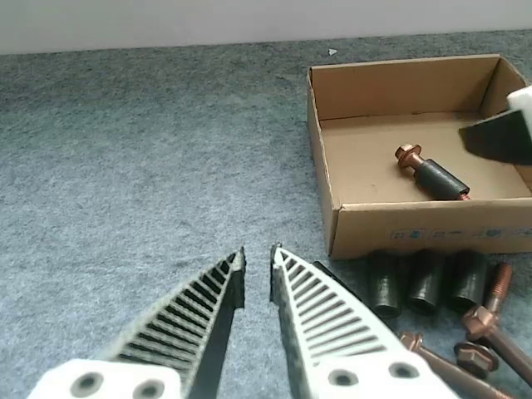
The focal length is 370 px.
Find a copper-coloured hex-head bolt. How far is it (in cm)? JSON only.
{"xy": [475, 357], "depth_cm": 18.5}
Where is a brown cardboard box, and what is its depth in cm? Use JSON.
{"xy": [370, 108], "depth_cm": 32.7}
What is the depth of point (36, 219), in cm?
28.0
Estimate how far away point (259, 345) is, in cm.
20.9
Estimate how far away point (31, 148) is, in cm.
33.6
